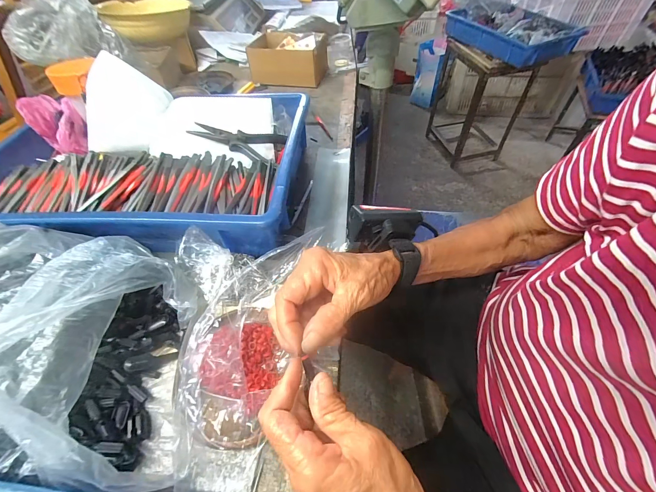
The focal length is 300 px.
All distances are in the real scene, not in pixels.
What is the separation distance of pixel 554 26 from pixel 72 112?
141.2 cm

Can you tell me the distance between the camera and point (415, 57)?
1.83 m

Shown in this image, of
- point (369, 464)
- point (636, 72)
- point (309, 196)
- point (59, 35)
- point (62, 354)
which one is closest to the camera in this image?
point (369, 464)

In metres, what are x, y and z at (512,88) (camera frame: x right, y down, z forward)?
(0.988, -0.845, 1.588)

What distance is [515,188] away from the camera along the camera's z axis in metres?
1.30

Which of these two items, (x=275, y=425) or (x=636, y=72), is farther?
(x=636, y=72)

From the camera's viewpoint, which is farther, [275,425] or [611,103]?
[611,103]

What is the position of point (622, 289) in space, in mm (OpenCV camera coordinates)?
(185, 28, 187)

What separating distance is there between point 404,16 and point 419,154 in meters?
1.18

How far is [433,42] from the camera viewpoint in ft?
5.73

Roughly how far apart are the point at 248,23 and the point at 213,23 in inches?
6.27

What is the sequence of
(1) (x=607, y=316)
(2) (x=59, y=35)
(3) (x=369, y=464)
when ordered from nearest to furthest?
(3) (x=369, y=464)
(1) (x=607, y=316)
(2) (x=59, y=35)

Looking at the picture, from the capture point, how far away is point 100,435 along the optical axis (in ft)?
0.76

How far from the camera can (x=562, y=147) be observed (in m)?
1.42

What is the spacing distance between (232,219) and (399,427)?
746 millimetres

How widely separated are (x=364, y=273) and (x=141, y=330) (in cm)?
22.3

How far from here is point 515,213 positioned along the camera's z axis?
1.038 ft

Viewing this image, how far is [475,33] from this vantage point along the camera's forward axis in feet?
3.62

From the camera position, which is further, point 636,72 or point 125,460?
point 636,72

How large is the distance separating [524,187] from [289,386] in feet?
4.79

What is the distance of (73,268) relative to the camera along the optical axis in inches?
9.66

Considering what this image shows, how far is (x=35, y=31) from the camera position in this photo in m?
0.49

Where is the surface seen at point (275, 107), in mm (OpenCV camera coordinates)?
(-81, -212, 454)
